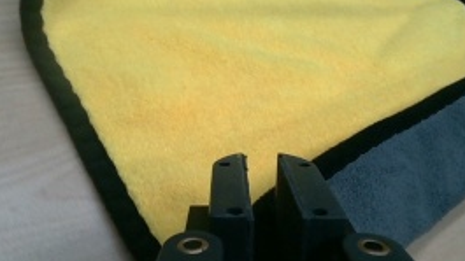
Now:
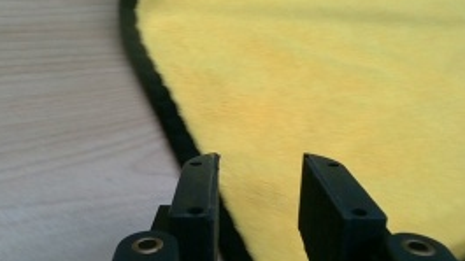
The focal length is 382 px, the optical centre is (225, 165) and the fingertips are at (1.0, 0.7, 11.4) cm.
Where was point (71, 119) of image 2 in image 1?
out of view
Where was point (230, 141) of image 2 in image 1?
[145, 145]
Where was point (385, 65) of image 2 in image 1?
[317, 55]
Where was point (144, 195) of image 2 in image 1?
[55, 223]
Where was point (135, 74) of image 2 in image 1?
[45, 88]
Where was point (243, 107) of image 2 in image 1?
[160, 110]
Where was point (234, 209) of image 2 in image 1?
[149, 215]
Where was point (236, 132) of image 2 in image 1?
[151, 136]
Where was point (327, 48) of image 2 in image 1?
[256, 41]
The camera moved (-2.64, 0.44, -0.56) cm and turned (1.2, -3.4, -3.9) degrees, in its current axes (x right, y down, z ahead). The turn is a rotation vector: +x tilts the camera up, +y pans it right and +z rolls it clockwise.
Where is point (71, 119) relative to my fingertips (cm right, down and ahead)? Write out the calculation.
Match in image 1: out of view, so can't triangulate
Estimated depth ≈ 15.3 cm
Right of the camera = (x - centre x) × depth / focal length = (71 - 225) × 15.3 / 382 = -6.2 cm
Down from the camera = (y - centre y) × depth / focal length = (119 - 165) × 15.3 / 382 = -1.8 cm
From the fingertips = (right, down, depth) - fingertips = (-6.2, -1.8, 15.3) - (1.0, 0.7, 11.4) = (-7.2, -2.5, 3.9) cm
Between the fingers? no
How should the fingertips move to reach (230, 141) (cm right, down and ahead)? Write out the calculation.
Match in image 1: (145, 145)
Lens distortion: small
With the camera's turn undone = (145, 145) rotated by (-1.2, 3.4, 3.9) degrees = (170, 149)
Shift in x = 170 - 230 = -60 px
Pixels from centre = 170 - 225 = -55 px
Depth = (focal length × move right - pixels from centre × move ahead) / shift = (382 × (-2.64) - (-55) × (-0.56)) / (-60) = (-1008.48 - 30.8) / (-60) = -1039.28 / (-60) = 17.3 cm
Right of the camera = (x - centre x) × depth / focal length = (230 - 225) × 17.3 / 382 = 0.2 cm
Down from the camera = (y - centre y) × depth / focal length = (141 - 165) × 17.3 / 382 = -1.1 cm
From the fingertips = (right, down, depth) - fingertips = (0.2, -1.1, 17.3) - (1.0, 0.7, 11.4) = (-0.8, -1.8, 5.9) cm
Between the fingers? no
